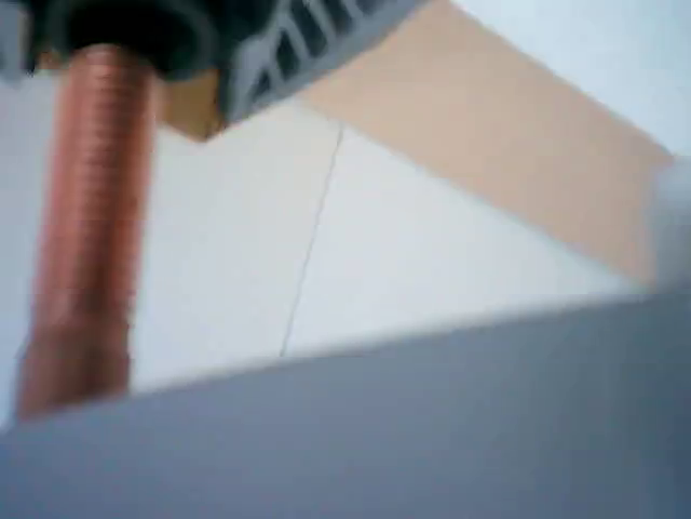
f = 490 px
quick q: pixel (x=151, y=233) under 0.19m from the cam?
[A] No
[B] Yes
[A]
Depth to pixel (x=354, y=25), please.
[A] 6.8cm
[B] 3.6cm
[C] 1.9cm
[A]
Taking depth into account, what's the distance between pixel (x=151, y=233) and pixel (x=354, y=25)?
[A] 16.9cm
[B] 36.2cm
[B]
